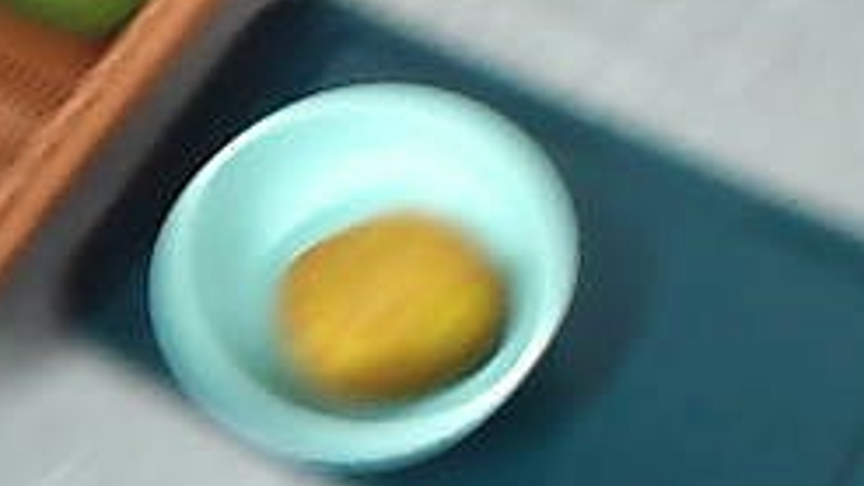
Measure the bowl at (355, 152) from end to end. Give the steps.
Physical span ≈ 12.7 cm
Edge pixels: (237, 431), (492, 112)
Apparent span = √((492 - 237)² + (431 - 112)²) = 408 px
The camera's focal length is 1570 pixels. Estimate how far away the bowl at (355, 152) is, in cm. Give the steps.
Distance from the camera = focal length · physical span / apparent span = 1570 · 12.7 / 408 = 48.9 cm
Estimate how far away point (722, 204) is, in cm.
52.8
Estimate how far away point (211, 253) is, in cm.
49.0
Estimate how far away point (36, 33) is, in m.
0.569
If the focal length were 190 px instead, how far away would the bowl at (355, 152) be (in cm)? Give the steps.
Distance from the camera = focal length · physical span / apparent span = 190 · 12.7 / 408 = 5.9 cm
